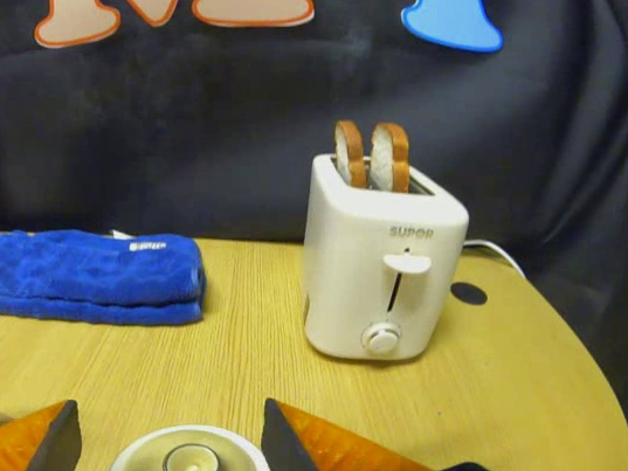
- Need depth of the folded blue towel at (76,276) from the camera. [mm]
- Maybe 366 mm.
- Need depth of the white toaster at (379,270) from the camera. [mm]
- Maybe 297 mm.
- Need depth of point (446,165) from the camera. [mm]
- Maybe 532 mm.
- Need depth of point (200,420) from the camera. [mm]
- Maybe 251 mm.
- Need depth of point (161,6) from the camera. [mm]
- Maybe 390 mm.
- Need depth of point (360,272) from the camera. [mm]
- Maybe 301 mm.
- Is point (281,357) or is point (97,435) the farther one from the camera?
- Point (281,357) is further.
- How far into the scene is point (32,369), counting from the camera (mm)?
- It's roughly 250 mm from the lens.
